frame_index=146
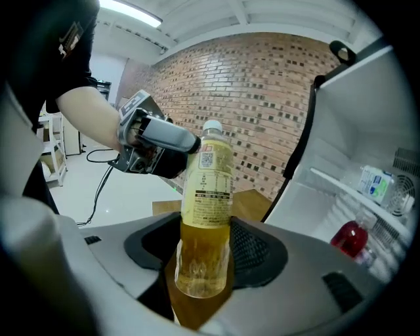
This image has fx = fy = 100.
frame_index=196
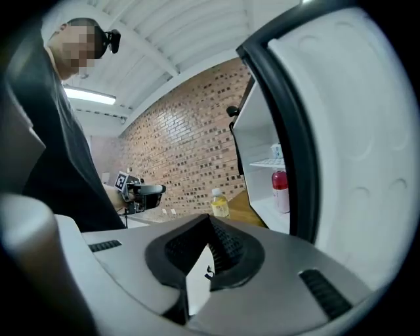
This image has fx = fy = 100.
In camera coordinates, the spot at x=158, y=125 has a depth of 1617 mm.
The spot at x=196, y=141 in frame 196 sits 1391 mm from the camera.
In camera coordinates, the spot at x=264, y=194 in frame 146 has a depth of 901 mm.
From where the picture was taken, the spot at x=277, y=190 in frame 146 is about 824 mm away.
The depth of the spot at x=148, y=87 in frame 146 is 1787 mm.
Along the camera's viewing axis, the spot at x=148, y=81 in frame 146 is 1781 mm out.
